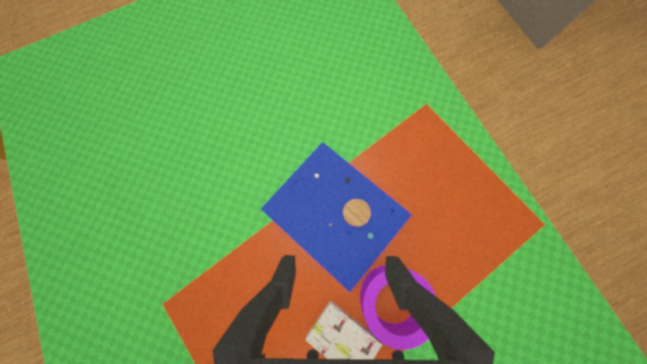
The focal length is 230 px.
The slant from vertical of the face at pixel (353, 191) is 90 degrees.
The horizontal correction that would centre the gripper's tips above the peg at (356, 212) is 7.1 centimeters.
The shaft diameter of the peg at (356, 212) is 4.8 centimeters.
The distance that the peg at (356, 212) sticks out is 1.0 centimeters.
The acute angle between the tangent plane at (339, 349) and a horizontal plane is 0 degrees.
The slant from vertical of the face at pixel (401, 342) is 90 degrees.
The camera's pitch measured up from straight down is 12 degrees.
